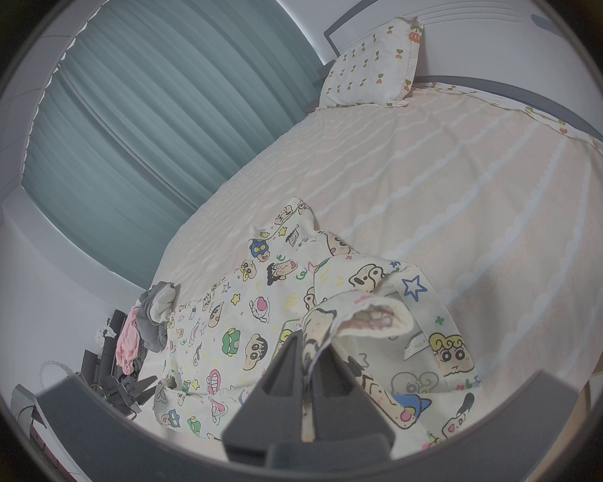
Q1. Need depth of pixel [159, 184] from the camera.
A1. Its depth is about 1200mm.

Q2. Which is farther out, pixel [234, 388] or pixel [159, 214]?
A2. The more distant is pixel [159, 214].

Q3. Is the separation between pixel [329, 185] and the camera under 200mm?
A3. No.

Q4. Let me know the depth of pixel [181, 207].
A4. 1401mm or so.

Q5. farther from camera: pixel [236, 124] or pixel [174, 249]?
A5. Looks like pixel [236, 124].

